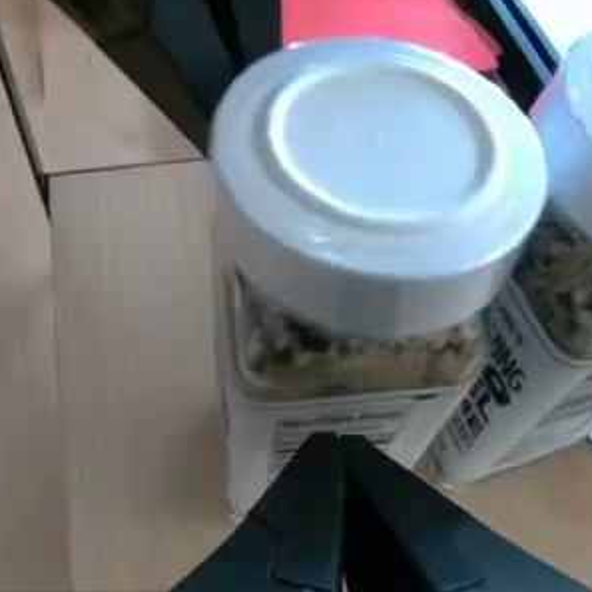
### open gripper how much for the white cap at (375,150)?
approximately 42 millimeters

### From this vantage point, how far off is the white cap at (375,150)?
approximately 83 millimeters

